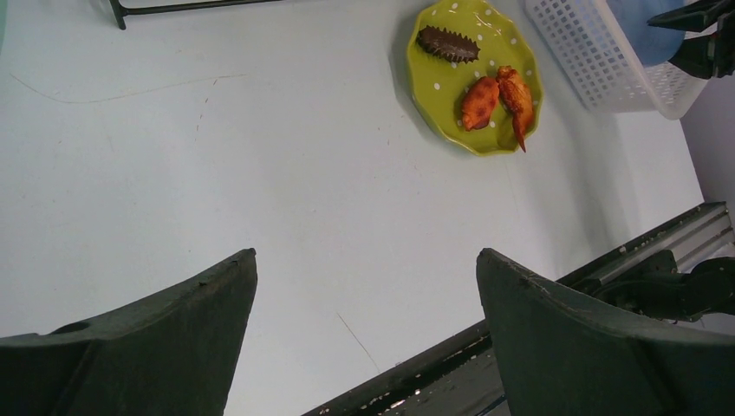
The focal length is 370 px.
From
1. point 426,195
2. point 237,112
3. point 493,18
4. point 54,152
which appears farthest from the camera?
point 493,18

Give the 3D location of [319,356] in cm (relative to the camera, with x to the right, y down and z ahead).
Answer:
(-4.7, 13.5, 33.9)

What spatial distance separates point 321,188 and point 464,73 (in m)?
0.227

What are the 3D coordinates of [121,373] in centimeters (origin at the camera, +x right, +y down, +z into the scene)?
(-4.6, 3.1, 6.8)

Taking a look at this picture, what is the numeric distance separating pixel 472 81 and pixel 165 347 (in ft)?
1.439

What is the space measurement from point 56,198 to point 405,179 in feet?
0.978

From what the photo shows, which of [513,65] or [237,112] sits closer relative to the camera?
[237,112]

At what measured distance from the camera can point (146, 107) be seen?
30.4 cm

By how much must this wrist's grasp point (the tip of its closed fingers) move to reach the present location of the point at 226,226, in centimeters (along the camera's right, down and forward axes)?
(-12.2, -0.4, 17.0)

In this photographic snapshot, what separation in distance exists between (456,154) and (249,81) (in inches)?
9.28

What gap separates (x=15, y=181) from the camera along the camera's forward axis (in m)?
0.263

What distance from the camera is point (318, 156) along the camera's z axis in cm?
36.1

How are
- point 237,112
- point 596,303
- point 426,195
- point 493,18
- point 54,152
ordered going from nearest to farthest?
point 596,303
point 54,152
point 237,112
point 426,195
point 493,18

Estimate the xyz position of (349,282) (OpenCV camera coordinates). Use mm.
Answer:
(-20, 72, 360)

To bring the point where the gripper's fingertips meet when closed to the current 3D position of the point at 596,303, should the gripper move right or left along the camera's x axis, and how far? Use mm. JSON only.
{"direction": "right", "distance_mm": 56}

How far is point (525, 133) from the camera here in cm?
45.2

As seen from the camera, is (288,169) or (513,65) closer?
(288,169)

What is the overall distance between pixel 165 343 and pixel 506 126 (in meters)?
0.449

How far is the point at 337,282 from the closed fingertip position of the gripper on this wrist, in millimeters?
214

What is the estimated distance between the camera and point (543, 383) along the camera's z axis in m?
0.092

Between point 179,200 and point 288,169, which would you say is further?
point 288,169

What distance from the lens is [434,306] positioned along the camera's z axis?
0.397 metres

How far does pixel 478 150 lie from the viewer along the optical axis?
42.5cm

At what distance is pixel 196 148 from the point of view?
316 mm

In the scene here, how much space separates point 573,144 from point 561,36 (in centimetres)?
14.4

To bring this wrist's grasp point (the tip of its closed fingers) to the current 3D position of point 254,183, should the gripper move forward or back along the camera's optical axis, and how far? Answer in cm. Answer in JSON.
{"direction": "forward", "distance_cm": 18.4}

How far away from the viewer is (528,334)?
0.100 meters
